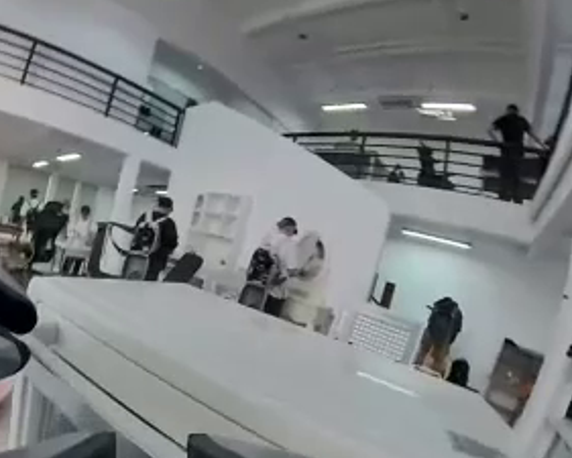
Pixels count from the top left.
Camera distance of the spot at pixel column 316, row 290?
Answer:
3679 millimeters
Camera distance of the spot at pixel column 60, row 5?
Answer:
3662 millimeters
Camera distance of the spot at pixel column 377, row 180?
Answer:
5191 millimeters
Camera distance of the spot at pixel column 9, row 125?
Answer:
3408 millimeters
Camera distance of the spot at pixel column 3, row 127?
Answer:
3439 millimeters
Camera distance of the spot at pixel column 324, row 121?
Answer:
7534 millimeters
